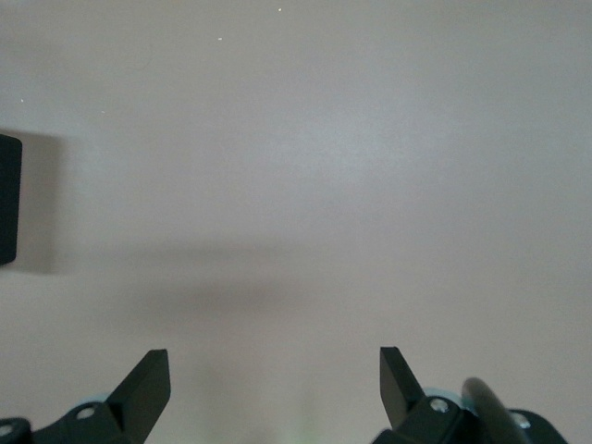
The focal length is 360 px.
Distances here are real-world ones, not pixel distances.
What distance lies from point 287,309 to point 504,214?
1.429ft

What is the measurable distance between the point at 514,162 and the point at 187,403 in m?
0.76

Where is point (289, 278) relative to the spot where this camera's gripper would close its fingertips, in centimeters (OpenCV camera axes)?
(-0.5, 4.2, 49.5)

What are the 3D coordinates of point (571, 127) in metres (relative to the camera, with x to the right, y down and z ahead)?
(0.490, -0.173, 0.636)

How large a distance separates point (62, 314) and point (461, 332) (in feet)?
2.45

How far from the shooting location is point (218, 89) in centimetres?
62.5

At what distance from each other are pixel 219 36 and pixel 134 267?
439mm

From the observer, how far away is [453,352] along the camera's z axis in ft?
2.22

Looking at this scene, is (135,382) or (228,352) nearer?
(135,382)

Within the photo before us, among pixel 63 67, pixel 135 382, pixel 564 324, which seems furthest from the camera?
pixel 564 324

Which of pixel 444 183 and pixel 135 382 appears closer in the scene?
pixel 135 382

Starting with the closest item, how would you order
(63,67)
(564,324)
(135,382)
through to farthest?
(135,382) → (63,67) → (564,324)

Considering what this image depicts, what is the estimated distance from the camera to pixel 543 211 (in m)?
0.65

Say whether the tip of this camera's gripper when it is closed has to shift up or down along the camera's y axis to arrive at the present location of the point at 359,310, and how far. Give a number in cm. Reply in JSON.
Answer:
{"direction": "down", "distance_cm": 10.2}

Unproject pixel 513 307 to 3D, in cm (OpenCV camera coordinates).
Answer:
(40.5, 15.8, 66.8)

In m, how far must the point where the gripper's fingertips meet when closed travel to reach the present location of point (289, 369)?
0.56

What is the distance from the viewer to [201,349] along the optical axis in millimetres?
670

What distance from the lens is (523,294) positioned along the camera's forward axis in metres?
0.67

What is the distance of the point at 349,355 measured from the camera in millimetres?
674

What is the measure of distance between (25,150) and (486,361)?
3.054 feet

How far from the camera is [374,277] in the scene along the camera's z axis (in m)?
0.66

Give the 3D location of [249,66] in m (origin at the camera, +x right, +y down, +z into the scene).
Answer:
(-0.086, -0.274, 0.621)

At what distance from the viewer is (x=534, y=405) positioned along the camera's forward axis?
688 millimetres

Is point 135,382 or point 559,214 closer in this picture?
point 135,382

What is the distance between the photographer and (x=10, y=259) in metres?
0.63

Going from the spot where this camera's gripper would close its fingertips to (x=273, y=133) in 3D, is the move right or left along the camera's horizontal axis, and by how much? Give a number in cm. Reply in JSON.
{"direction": "left", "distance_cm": 3.3}

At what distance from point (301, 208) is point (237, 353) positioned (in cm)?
29.8
